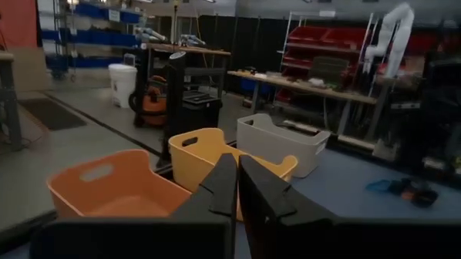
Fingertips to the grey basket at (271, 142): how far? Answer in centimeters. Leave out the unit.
44.7
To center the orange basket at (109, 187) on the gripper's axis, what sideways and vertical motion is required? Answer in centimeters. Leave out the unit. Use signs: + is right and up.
-16.8, -15.7
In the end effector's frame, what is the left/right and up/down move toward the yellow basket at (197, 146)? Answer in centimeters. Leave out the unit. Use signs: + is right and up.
-4.9, -16.1
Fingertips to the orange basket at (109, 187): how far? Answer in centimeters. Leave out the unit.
31.5
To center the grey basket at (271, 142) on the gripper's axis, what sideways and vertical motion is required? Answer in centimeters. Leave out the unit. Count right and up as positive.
10.9, -16.7
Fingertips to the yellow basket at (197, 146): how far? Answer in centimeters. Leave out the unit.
40.5
